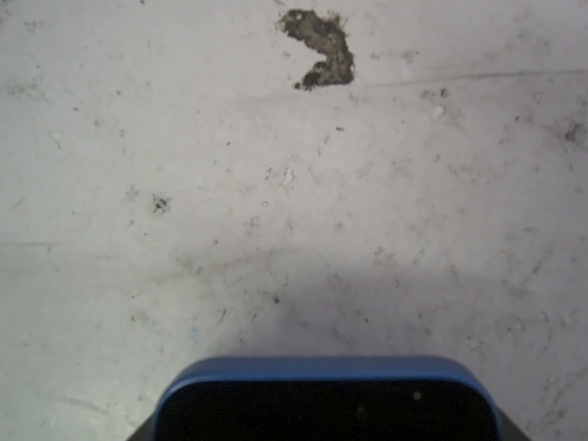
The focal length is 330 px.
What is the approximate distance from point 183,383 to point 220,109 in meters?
0.078

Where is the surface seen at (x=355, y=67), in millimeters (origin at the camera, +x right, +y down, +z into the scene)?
(21, -49, 109)

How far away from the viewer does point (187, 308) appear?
4.21 inches

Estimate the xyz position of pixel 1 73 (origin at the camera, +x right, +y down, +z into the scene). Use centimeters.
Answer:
(-10.2, -4.9, 12.3)

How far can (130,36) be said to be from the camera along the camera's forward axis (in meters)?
0.119

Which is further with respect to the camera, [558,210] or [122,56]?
[122,56]

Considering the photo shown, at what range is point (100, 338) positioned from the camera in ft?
0.357

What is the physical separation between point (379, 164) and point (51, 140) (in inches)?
4.37

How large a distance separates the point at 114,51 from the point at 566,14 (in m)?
0.157

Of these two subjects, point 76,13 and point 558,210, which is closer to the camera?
point 558,210

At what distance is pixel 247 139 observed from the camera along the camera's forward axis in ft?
0.362

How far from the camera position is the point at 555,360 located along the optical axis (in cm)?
9.3

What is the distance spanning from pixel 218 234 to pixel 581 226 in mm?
116

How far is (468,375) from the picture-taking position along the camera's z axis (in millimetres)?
79

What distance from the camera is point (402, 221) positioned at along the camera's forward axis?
102mm

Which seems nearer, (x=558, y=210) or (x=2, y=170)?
(x=558, y=210)

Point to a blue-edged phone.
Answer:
(325, 433)

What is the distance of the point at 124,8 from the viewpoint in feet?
0.395
